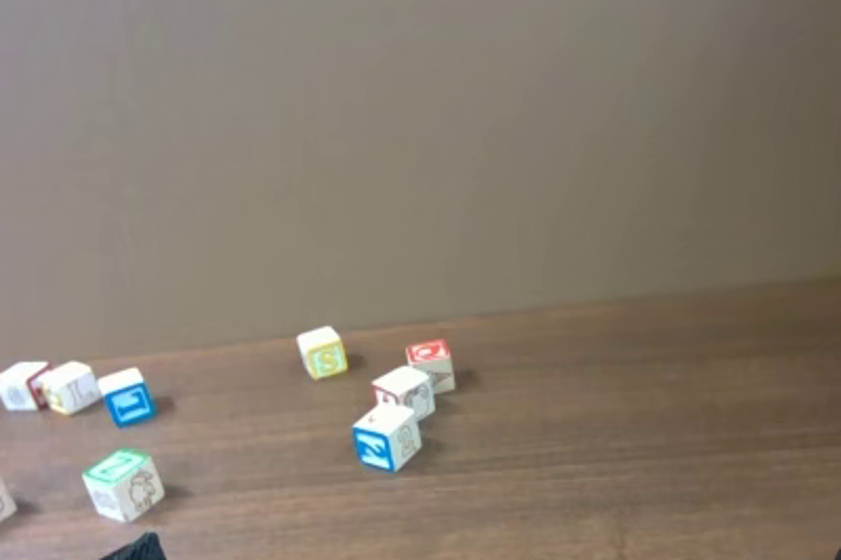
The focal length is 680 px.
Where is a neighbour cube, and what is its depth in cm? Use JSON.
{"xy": [120, 478], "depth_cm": 40.9}
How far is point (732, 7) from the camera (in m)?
0.546
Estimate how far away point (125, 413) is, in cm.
52.3
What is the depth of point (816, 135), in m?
0.593
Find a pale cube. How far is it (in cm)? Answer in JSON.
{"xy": [387, 438], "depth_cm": 42.8}
